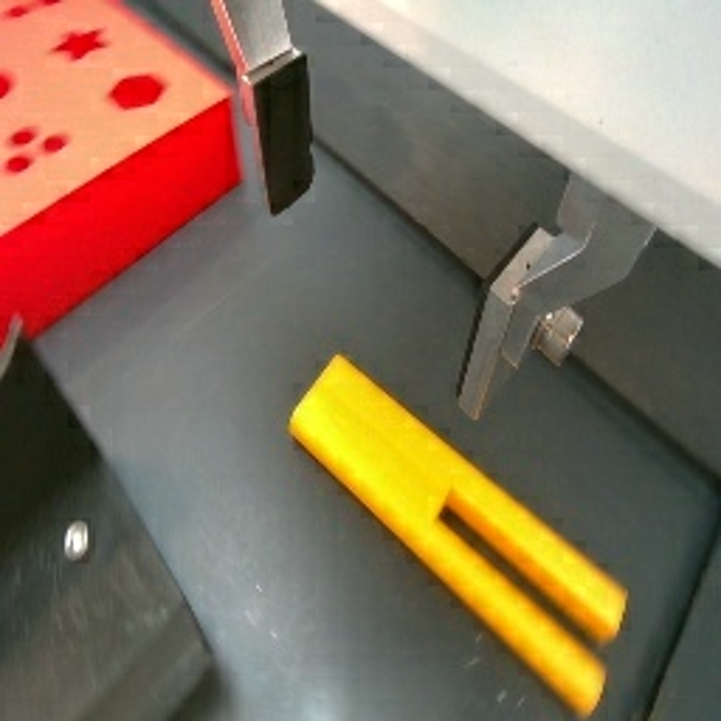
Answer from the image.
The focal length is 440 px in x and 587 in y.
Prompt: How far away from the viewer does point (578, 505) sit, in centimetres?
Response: I'd estimate 21 cm.

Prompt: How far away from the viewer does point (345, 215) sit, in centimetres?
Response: I'd estimate 30 cm.

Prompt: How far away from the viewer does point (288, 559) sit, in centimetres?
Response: I'd estimate 19 cm.

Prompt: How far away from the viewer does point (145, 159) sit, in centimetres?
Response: I'd estimate 25 cm.

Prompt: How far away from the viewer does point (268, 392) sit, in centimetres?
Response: I'd estimate 23 cm.

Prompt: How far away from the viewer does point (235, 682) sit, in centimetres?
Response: I'd estimate 17 cm.

